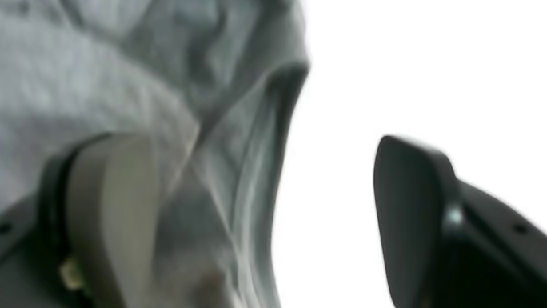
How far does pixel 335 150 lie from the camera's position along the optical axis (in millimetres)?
226

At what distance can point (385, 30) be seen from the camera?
22.9 cm

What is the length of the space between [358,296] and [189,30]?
6.19 inches

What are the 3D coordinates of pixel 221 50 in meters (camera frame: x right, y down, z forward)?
(-0.021, -0.041, 0.179)

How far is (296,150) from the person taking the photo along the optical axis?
222mm

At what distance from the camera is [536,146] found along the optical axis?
0.249 metres

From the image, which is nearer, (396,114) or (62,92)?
(62,92)

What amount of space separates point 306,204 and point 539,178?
13.6 centimetres

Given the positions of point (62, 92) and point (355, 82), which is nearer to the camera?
point (62, 92)

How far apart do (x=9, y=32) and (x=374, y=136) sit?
0.169 metres

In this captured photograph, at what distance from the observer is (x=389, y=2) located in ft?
0.752

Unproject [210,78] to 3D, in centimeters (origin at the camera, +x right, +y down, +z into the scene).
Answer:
(-2.5, -3.0, 17.8)

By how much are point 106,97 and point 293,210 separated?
0.345 feet

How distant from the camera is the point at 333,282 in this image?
0.228 m

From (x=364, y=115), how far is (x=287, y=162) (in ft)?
0.153

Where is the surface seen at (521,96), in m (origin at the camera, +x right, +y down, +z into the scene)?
(0.135, -0.031, 0.246)

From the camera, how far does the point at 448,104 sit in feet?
0.781

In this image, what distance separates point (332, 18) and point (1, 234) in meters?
0.186

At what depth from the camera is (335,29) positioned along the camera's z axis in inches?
8.83

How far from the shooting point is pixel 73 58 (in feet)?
0.549
